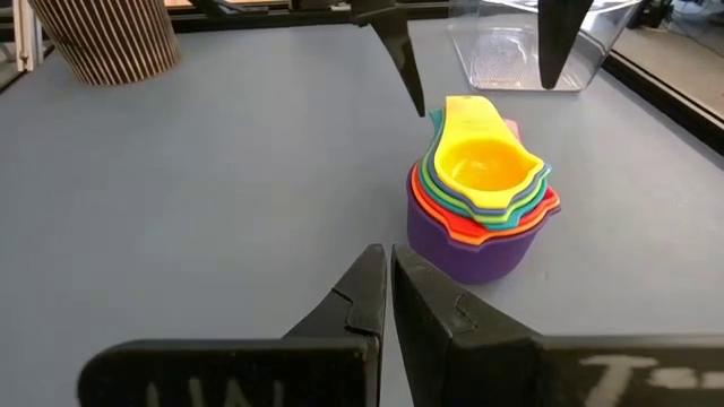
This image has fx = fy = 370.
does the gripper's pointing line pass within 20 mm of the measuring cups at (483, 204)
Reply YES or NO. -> NO.
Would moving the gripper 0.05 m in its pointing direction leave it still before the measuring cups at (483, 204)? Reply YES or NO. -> YES.
